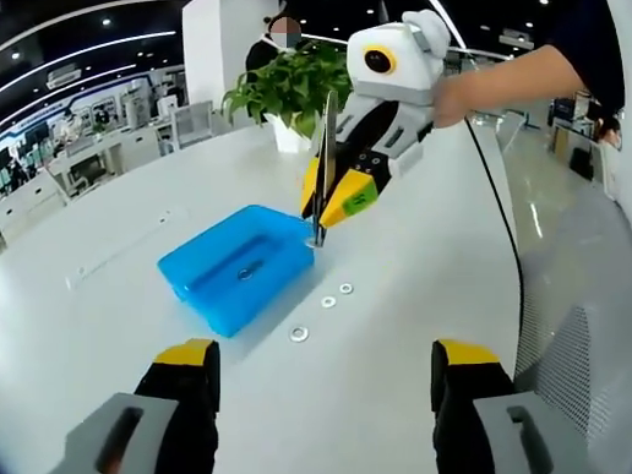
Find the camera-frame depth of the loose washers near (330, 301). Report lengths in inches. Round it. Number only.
11
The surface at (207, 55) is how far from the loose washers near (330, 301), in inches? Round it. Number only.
137
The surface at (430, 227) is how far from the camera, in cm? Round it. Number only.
38
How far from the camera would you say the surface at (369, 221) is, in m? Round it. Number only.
0.41
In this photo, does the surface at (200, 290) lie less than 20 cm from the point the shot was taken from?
no
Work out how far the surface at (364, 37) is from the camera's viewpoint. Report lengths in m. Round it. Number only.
0.15
